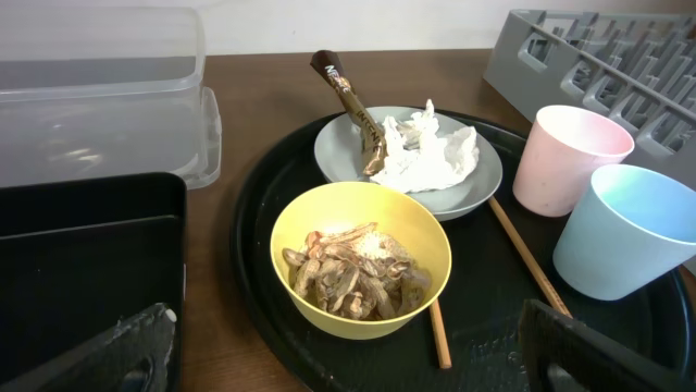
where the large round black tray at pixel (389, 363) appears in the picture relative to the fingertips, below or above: below
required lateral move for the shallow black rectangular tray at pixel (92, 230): left
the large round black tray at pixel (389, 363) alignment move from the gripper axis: right 2.8 cm and down 12.5 cm
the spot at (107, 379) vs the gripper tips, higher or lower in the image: lower
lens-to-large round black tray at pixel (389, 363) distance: 22.9 cm
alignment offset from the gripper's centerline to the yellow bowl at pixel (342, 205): left 0.5 cm and down 5.7 cm
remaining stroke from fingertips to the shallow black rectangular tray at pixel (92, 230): 17.0 cm
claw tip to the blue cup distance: 22.1 cm
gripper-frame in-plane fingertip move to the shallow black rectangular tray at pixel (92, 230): left 20.5 cm and down 7.5 cm
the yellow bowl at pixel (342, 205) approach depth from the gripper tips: 17.8 cm
